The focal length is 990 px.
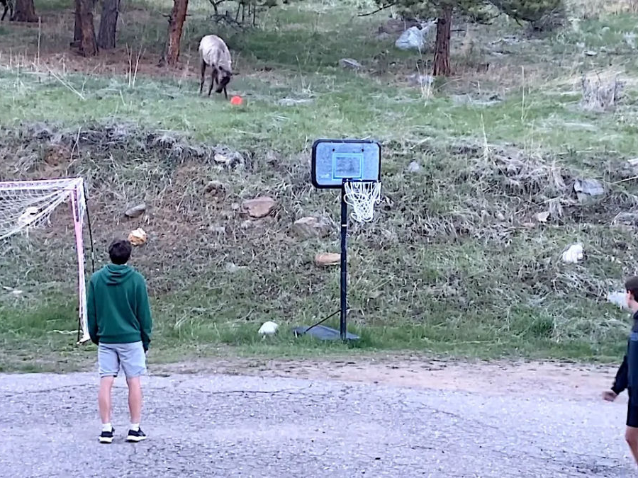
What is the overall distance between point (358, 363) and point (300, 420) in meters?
2.43

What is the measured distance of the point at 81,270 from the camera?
1049cm

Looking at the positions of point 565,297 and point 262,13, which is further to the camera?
point 262,13

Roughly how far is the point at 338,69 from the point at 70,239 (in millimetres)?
10256

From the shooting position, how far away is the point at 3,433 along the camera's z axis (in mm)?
6417

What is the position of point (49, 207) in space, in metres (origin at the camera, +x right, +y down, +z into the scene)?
(-3.36, -0.39, 12.26)

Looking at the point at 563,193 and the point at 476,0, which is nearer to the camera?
the point at 563,193

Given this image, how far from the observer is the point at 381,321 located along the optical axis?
11300mm

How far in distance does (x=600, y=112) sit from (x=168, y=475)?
12851mm

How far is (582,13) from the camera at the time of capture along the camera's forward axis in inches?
1067

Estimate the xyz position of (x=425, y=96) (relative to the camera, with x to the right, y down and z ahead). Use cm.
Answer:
(195, -261, 1814)

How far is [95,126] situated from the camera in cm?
1476

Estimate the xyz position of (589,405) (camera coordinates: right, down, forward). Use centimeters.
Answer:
(210, 130, 774)

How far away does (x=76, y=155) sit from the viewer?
47.0ft

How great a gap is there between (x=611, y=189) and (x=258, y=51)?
473 inches

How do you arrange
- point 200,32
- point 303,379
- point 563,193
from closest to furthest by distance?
point 303,379 < point 563,193 < point 200,32

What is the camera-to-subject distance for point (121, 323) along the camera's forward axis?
6.23 meters

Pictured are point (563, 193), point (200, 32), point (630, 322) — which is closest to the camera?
point (630, 322)

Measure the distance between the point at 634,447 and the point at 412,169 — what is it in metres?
8.52

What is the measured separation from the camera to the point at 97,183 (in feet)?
45.7

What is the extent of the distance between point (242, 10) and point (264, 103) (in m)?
10.8

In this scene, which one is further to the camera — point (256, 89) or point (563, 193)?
point (256, 89)

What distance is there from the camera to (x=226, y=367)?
8.91 meters
